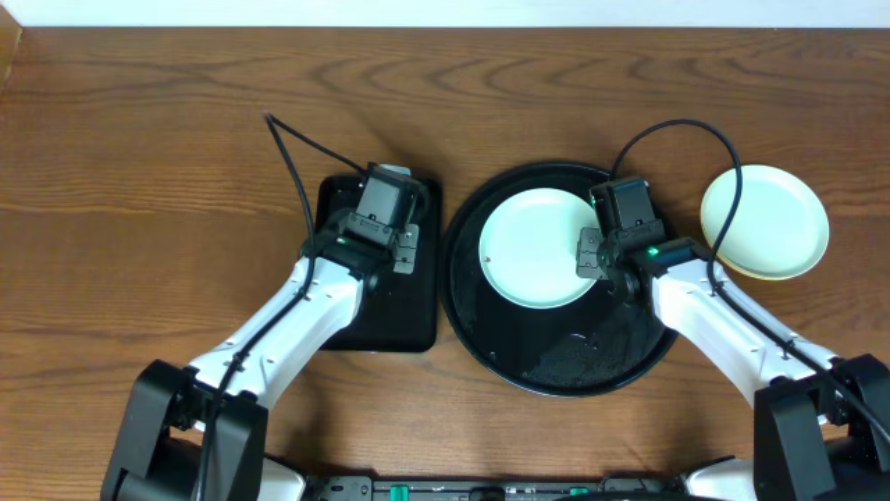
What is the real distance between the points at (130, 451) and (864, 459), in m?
0.51
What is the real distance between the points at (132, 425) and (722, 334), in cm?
45.4
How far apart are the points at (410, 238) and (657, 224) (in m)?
0.29
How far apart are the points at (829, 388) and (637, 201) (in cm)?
27.6
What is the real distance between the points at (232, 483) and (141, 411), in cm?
8.1
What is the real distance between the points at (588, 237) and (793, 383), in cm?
38.5
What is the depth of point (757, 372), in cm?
47.4
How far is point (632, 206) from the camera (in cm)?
67.9
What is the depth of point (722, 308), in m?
0.54
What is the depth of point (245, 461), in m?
0.43
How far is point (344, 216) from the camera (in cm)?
77.9
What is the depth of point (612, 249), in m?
0.74
